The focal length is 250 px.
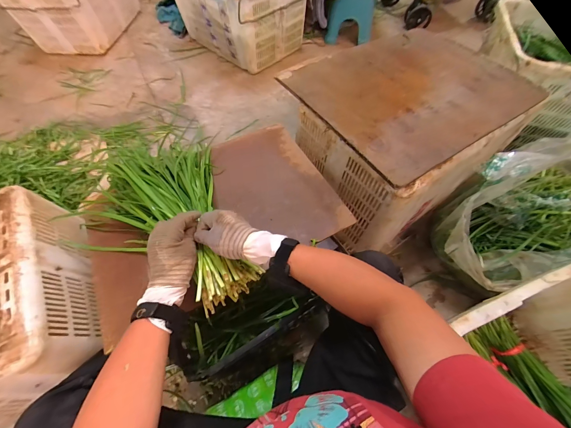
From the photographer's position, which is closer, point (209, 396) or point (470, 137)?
point (470, 137)

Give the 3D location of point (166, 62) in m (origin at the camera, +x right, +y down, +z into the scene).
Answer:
(-0.686, -0.873, 1.437)

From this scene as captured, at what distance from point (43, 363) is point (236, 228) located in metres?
0.367

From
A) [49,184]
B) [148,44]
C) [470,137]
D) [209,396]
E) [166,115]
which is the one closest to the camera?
[470,137]

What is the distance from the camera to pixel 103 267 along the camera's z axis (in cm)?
50.8

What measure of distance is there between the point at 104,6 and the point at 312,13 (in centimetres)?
119.2

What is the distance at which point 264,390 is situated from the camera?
1.524 ft

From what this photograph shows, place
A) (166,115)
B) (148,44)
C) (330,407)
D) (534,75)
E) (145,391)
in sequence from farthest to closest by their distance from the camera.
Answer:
1. (148,44)
2. (166,115)
3. (534,75)
4. (145,391)
5. (330,407)

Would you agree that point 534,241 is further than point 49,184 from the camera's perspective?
No

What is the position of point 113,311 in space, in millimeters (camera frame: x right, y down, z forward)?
(-330, 187, 479)

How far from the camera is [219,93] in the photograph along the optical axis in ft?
4.197

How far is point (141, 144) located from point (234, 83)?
22.61 inches

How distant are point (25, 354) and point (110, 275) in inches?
6.36

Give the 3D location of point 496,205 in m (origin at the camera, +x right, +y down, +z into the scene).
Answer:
(0.582, -0.024, 0.687)

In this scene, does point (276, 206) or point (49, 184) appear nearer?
point (276, 206)

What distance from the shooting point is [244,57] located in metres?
1.264

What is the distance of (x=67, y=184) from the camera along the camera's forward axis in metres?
0.953

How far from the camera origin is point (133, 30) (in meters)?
1.630

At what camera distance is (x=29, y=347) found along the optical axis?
0.376m

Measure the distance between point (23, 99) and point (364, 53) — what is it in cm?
168.5

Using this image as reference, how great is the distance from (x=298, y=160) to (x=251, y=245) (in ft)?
1.126

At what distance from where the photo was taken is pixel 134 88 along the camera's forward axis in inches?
51.74

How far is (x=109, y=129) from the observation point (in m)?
1.142
